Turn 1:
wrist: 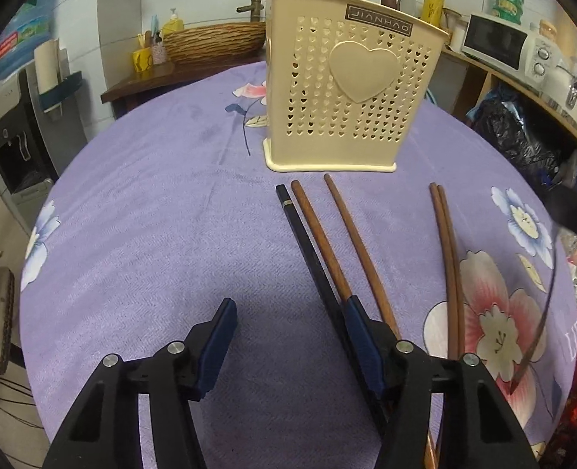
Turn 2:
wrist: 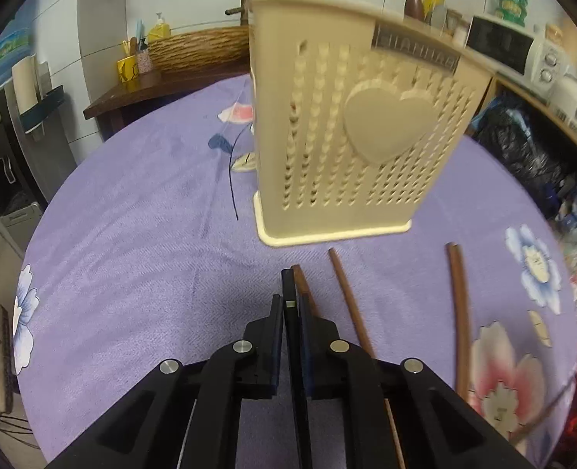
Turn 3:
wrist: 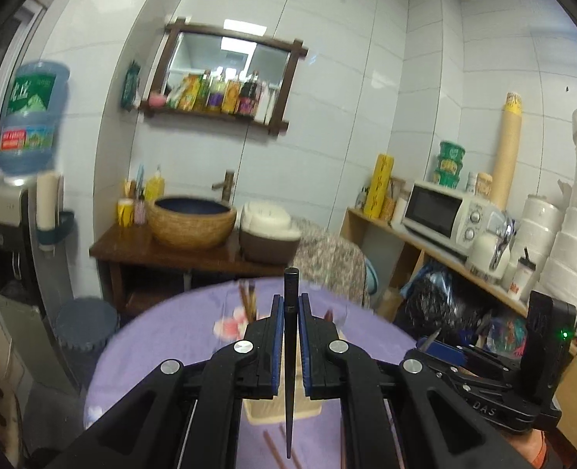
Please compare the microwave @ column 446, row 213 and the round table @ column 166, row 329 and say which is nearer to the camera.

the round table

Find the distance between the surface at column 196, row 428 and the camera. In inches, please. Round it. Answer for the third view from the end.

3in

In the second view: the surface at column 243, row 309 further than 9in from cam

no

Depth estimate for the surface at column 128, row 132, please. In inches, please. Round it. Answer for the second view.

11in

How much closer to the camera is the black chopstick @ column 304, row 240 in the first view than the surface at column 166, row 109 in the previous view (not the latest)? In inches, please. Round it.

7in

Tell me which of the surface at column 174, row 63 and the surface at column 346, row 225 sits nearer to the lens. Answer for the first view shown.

the surface at column 346, row 225

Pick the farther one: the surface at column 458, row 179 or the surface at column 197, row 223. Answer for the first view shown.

the surface at column 458, row 179

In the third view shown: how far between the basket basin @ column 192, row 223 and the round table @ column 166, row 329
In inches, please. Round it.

17in

